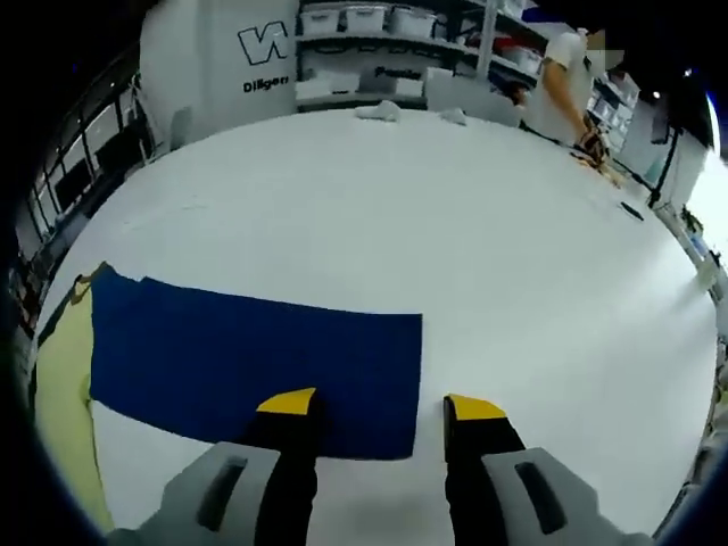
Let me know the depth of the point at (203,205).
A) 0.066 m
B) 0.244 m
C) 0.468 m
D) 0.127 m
B
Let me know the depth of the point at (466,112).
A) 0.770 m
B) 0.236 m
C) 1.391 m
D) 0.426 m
A
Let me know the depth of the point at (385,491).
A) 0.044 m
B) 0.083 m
B
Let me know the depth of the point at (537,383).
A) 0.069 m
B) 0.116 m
B
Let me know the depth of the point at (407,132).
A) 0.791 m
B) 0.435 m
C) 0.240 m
B
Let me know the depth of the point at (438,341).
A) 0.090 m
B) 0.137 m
B
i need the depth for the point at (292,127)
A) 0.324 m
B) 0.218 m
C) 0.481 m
C
